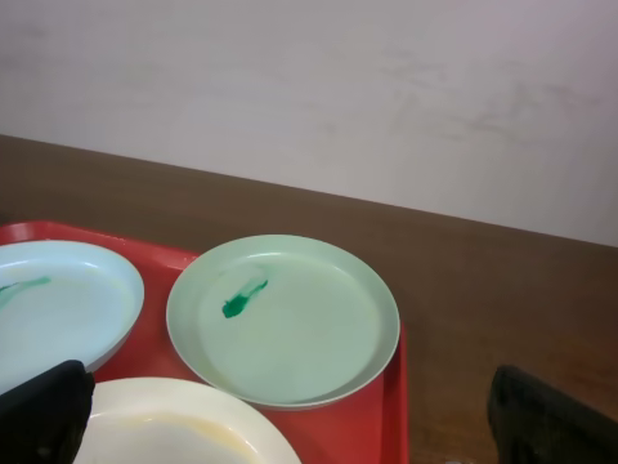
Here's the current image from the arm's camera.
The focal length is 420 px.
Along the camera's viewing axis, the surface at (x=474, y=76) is 21.1 inches out.
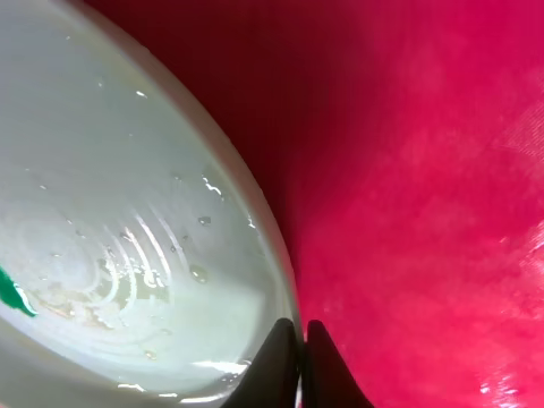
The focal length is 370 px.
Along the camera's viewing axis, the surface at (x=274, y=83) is 3.2 inches out.
